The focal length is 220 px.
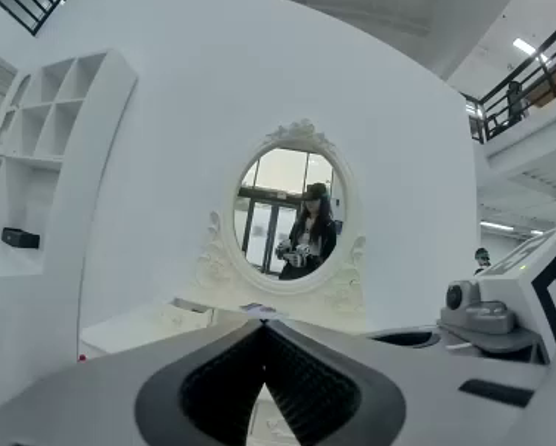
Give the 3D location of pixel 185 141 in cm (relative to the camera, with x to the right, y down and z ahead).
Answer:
(-44.6, -39.2, 97.4)

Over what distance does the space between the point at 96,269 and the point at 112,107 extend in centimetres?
85.6

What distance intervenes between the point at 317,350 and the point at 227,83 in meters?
1.219

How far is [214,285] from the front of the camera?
846 mm

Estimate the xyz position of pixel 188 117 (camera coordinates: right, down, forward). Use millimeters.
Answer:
(-447, -524, 986)

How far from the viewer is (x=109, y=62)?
0.796 metres

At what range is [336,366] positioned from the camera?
2.38 inches

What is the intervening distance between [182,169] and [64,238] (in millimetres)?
664

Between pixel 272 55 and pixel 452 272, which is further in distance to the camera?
pixel 272 55

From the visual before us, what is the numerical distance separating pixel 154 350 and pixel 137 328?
0.692m

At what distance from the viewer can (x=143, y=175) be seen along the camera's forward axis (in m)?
0.968

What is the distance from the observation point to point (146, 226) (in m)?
0.941

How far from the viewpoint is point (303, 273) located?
885mm

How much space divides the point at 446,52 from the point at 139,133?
16.080 ft

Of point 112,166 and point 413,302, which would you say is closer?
point 413,302

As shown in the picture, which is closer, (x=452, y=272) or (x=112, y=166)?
(x=452, y=272)

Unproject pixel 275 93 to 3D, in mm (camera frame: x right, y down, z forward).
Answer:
(-10, -621, 970)

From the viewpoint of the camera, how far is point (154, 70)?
1.033 metres

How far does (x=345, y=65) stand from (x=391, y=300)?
1.141m

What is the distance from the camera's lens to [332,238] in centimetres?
89.9

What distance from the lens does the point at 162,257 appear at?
36.31 inches
